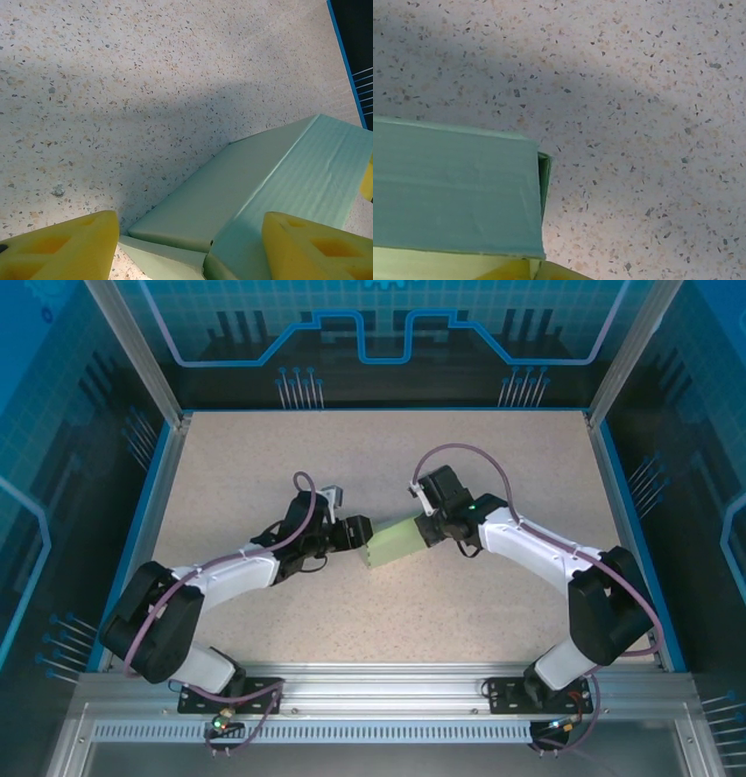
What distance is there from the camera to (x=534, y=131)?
204 millimetres

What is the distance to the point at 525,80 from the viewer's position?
0.21 meters

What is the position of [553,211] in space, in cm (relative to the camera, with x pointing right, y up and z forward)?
(-0.4, -3.9, 20.0)

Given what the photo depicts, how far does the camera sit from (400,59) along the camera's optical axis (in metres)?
0.19

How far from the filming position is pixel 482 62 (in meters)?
0.20

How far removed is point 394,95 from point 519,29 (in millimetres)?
78

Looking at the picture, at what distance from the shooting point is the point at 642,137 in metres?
0.22

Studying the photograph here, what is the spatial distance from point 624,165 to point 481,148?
13.3 cm

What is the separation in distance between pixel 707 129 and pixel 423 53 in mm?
167

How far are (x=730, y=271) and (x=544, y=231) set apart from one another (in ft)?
0.36

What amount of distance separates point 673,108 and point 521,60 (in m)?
0.09

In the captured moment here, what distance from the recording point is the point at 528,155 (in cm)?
9.3

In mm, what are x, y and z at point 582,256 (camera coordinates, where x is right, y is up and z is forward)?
(12, -62, 201)

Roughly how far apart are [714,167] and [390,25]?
199mm

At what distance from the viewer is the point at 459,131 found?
0.306ft

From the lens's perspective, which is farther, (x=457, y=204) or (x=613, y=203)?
(x=613, y=203)

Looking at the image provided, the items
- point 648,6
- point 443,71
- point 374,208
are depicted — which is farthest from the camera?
point 648,6

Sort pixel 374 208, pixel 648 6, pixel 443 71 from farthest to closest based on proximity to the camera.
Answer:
pixel 648 6 → pixel 443 71 → pixel 374 208

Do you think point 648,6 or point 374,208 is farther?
point 648,6

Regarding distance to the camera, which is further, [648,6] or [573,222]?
[648,6]

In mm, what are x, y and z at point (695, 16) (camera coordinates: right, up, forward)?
(82, 75, 233)

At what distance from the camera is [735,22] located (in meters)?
0.24

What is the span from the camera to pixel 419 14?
0.653 ft
